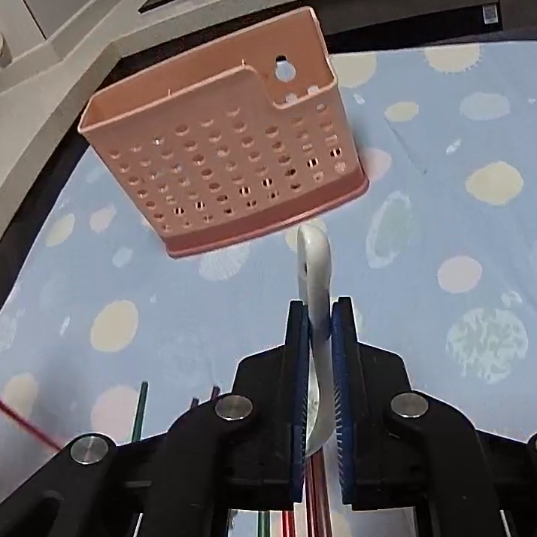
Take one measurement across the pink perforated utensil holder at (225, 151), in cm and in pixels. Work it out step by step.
Real span ≈ 16.2 cm
Edges: (189, 50), (257, 237)
Span in pixels = sqrt((257 - 189)^2 + (237 - 50)^2) = 199 px
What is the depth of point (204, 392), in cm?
29.3
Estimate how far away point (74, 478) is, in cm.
5.2
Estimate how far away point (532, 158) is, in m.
0.35
